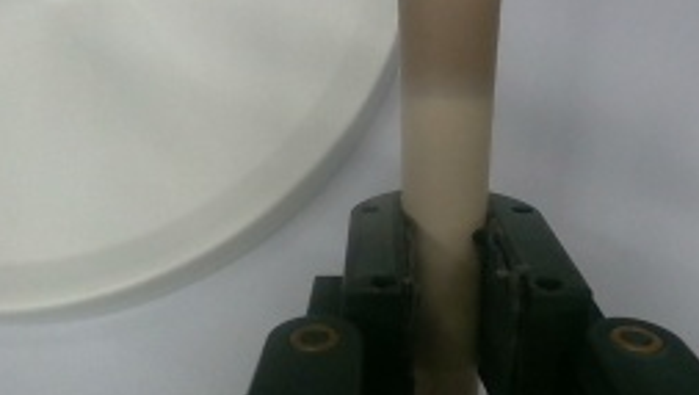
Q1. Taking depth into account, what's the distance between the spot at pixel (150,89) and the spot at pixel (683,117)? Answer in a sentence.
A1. As the crow flies, the spot at pixel (150,89) to the spot at pixel (683,117) is 0.148 meters.

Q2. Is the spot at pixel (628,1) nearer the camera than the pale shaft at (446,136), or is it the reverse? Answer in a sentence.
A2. Between the spot at pixel (628,1) and the pale shaft at (446,136), the lens is nearest to the pale shaft at (446,136).

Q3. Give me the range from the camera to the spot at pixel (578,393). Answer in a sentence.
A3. From the viewpoint of this photo, the spot at pixel (578,393) is 0.073 meters away.

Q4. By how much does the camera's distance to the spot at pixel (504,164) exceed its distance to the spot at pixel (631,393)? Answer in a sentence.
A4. Compared with the spot at pixel (631,393), the spot at pixel (504,164) is farther from the lens by 0.104 meters.

